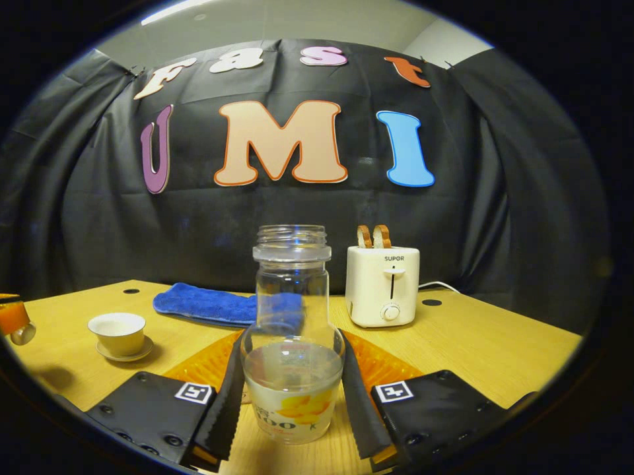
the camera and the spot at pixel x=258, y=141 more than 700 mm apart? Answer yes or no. No.
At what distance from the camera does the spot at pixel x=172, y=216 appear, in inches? About 19.0 in.
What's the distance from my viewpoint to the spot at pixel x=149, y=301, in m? About 0.366 m.
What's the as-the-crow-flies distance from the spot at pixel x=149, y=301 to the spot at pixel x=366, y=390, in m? About 0.578 m.
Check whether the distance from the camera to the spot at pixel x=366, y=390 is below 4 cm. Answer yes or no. No.
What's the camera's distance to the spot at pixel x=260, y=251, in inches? About 3.8 in.
